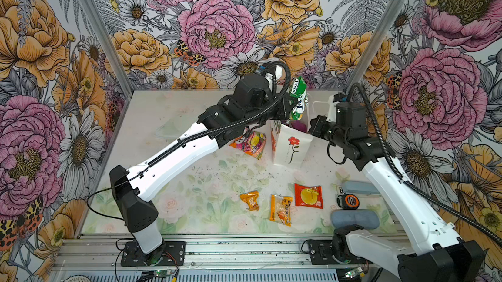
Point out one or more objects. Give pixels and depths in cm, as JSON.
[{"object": "white floral paper bag", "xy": [289, 145], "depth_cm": 82.0}, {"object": "small orange candy packet", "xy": [250, 198], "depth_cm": 85.4}, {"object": "orange yellow snack packet", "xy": [280, 206], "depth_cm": 83.6}, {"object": "black orange tape measure", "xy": [348, 201], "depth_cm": 83.4}, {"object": "red yellow snack packet", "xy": [311, 197], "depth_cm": 86.3}]
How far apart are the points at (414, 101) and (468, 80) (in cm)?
19.4
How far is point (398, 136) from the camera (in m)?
0.927
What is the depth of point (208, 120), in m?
0.496
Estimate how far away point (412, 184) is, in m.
0.465
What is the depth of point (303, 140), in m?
0.766
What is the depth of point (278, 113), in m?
0.577
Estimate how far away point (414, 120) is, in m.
0.848
